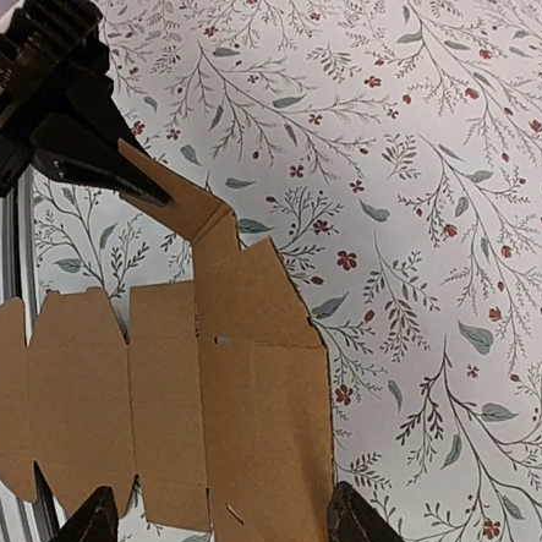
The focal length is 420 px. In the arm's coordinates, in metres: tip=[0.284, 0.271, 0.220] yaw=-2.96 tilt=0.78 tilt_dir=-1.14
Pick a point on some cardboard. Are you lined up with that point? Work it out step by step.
Cardboard: at (179, 386)
Where the gripper would land, going straight down: (288, 449)
Error right in the image ≈ -0.079 m
Error up in the image ≈ 0.050 m
Image right, in the arm's axes = (cos(yaw), sin(yaw)) = (cos(-2.96), sin(-2.96)) = (-0.984, -0.181)
Image up, in the arm's axes = (-sin(yaw), cos(yaw)) = (0.181, -0.984)
Move = error right × image right + error up × image up = -0.079 × (-0.984, -0.181) + 0.050 × (0.181, -0.984) = (0.087, -0.035) m
Goal = tip + move = (0.284, 0.271) + (0.087, -0.035) = (0.371, 0.236) m
Length of the move = √(0.087² + (-0.035)²) = 0.094 m
Lined up (within 0.02 m)? 0.094 ≥ 0.02, so no
